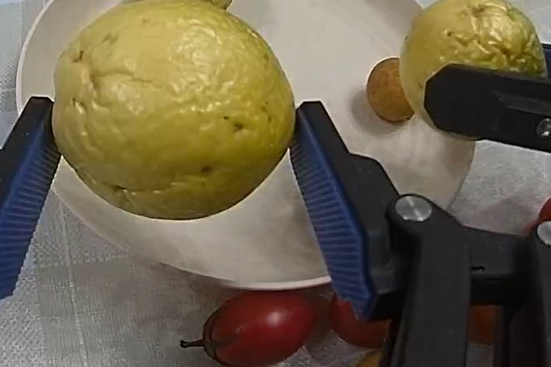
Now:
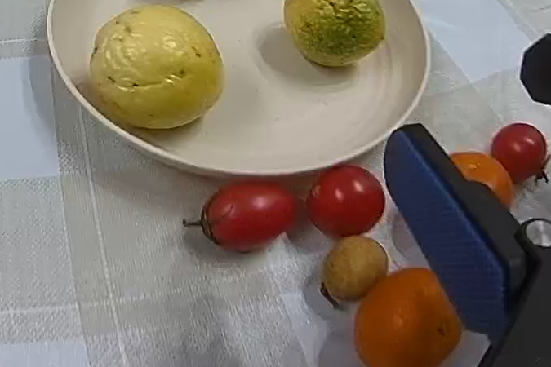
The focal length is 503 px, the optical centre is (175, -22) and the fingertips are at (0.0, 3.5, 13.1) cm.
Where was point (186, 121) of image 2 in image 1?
[183, 207]
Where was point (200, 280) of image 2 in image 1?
out of view
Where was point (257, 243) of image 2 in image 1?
[270, 361]
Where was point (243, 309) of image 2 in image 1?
out of view
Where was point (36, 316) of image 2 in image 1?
out of view
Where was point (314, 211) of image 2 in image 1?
[337, 318]
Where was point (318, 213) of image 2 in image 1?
[342, 319]
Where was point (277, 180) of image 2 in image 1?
[296, 291]
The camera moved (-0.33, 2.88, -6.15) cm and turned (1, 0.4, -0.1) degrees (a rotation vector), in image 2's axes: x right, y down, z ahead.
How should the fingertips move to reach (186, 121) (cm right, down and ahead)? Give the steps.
Same point in image 1: (183, 207)
Lens distortion: too large to triangulate
Estimated depth ≈ 26.1 cm
Right of the camera ≈ 0.6 cm
Down from the camera ≈ 7.7 cm
From the fingertips = (right, down, depth) − fingertips = (0.6, 7.7, 26.1) − (0.0, 3.5, 13.1) = (0.6, 4.2, 13.0) cm
Would the fingertips close on that exact spot? no
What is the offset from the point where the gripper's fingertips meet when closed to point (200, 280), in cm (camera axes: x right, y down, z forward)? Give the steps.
Same point in image 1: out of view, so can't triangulate
Estimated depth ≈ 21.0 cm
Right of the camera ≈ 1.2 cm
Down from the camera ≈ 14.5 cm
From the fingertips = (right, down, depth) − fingertips = (1.2, 14.5, 21.0) − (0.0, 3.5, 13.1) = (1.2, 11.0, 7.9) cm
Would the fingertips close on that exact spot? no
